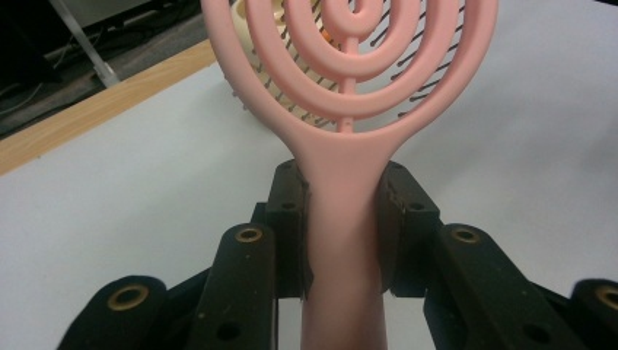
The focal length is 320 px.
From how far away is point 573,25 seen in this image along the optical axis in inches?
14.26

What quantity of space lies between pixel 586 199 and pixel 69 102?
1793mm

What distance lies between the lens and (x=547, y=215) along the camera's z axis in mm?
223

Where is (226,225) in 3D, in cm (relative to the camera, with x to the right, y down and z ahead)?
(-6.3, 3.8, 24.3)

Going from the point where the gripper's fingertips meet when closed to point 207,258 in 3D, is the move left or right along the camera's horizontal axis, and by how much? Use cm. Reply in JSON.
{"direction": "left", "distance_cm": 8.2}

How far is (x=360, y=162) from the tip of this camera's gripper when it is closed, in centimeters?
4.2

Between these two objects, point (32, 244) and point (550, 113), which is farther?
point (550, 113)

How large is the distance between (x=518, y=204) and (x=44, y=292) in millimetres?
347

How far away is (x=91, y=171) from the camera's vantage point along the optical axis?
29.1cm

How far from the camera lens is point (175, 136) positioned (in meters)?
0.310

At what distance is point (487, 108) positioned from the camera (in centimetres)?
29.4

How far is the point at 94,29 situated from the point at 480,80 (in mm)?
1657

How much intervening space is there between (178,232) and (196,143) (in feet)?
0.310

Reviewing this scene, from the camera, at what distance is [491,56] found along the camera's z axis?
341mm

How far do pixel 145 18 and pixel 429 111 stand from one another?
7.273ft

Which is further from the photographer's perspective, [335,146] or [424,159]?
[424,159]

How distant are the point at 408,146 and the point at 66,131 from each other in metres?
0.377

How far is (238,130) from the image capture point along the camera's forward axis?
30.6cm

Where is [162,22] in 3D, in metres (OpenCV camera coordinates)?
(-0.850, -0.886, 1.822)

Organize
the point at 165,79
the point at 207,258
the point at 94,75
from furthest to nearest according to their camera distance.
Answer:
the point at 94,75
the point at 165,79
the point at 207,258

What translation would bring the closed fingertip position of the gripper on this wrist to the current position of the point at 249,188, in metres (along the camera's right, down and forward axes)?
(-0.058, 0.004, 0.148)

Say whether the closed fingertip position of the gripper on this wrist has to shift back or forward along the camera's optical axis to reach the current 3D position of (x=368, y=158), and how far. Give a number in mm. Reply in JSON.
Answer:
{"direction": "back", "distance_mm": 40}

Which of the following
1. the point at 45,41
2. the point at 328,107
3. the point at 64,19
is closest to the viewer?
the point at 328,107

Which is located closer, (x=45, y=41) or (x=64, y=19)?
(x=64, y=19)

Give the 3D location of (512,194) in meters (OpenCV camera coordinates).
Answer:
(0.153, 0.014, 0.236)

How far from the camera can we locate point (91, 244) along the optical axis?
0.798ft

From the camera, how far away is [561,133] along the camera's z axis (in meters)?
0.268
